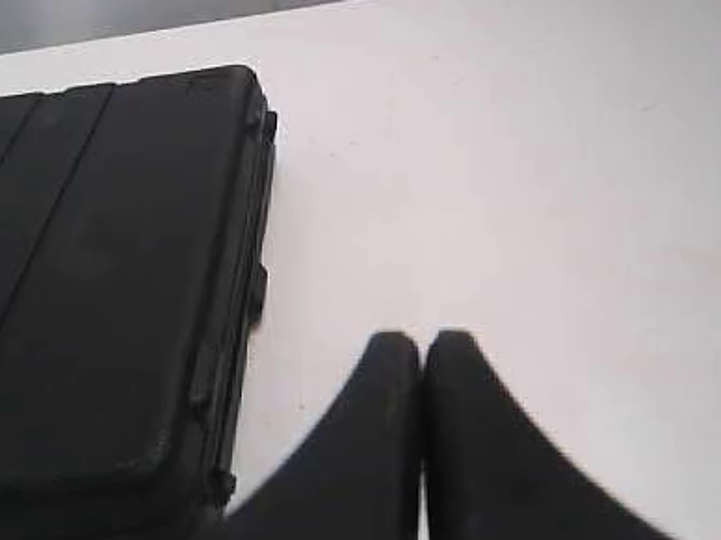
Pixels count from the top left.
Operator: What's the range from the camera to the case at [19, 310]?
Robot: 13.3 inches
